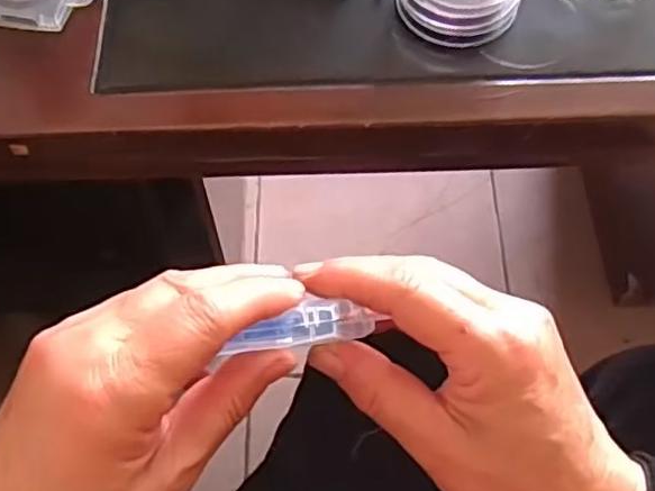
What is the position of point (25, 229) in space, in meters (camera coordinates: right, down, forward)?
(-0.396, -0.022, 0.900)

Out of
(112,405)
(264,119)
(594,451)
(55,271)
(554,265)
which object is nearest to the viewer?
(112,405)

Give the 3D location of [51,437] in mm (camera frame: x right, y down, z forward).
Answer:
(-87, 59, 222)

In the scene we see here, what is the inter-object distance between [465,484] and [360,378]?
5.3 centimetres

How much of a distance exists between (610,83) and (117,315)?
0.996ft

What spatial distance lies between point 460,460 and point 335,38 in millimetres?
245

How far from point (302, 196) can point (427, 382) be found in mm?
914

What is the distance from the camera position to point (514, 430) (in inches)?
10.28

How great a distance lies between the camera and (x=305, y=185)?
1.186 m

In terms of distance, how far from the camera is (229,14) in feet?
1.369

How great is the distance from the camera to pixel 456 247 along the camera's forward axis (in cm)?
119.0

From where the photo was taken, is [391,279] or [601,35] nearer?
[391,279]

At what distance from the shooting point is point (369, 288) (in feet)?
0.883

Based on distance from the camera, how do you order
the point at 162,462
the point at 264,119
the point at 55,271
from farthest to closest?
1. the point at 55,271
2. the point at 264,119
3. the point at 162,462

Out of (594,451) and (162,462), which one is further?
(594,451)

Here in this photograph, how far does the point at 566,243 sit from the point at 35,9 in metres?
0.970

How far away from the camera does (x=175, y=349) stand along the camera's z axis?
229 millimetres

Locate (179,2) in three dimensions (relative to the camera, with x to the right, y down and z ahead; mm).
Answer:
(-93, -152, 421)

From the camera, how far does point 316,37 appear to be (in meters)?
0.408

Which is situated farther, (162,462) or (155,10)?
(155,10)

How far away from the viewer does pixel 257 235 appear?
3.870ft

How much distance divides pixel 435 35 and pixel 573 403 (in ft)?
0.737

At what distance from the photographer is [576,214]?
3.873 ft
